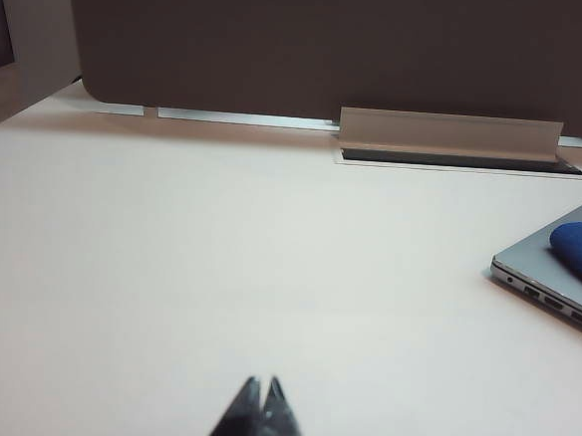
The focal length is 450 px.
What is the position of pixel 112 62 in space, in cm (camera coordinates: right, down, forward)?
(-30.1, -26.3, 77.6)

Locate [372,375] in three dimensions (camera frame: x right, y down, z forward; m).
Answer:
(0.056, 0.108, 0.310)

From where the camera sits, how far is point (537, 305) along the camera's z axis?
1.282 feet

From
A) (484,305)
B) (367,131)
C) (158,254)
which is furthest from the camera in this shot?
(367,131)

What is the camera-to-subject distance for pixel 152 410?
278 mm

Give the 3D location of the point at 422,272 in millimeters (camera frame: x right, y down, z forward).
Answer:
(125, 52, 427)

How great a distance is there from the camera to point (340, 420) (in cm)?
27.8

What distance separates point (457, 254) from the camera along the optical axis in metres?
0.459

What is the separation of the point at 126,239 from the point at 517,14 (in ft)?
2.166

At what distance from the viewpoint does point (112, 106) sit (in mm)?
869

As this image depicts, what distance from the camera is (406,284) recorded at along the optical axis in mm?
407

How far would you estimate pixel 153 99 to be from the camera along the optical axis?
0.808m

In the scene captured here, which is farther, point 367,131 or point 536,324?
point 367,131

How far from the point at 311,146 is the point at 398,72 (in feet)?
0.633

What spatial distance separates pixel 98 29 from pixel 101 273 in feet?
1.703

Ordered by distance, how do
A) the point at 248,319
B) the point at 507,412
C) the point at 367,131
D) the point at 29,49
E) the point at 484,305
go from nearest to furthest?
the point at 507,412, the point at 248,319, the point at 484,305, the point at 367,131, the point at 29,49

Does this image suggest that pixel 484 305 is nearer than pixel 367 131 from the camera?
Yes

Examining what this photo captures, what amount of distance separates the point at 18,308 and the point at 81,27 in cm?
56.1

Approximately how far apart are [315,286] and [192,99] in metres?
0.525

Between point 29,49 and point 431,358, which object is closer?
point 431,358

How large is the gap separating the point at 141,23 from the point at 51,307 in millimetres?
543

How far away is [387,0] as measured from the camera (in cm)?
69.5

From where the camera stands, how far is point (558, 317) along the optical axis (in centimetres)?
37.8
